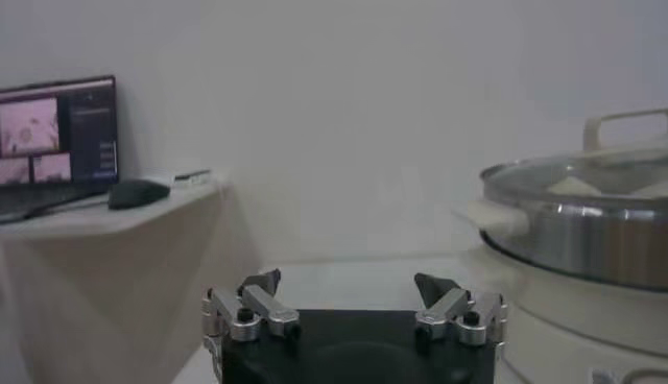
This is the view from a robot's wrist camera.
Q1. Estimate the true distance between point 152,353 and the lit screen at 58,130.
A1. 58.8 centimeters

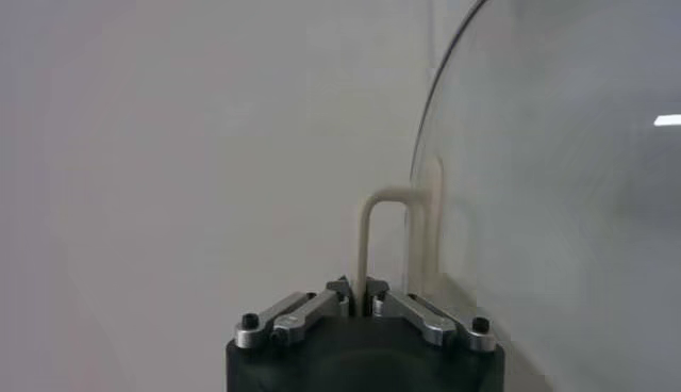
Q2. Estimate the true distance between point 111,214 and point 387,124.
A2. 52.3 centimeters

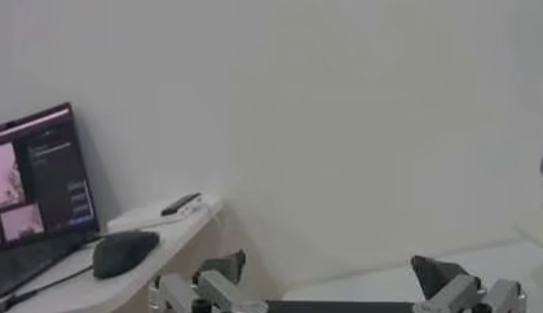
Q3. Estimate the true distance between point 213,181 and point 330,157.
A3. 22.3 centimeters

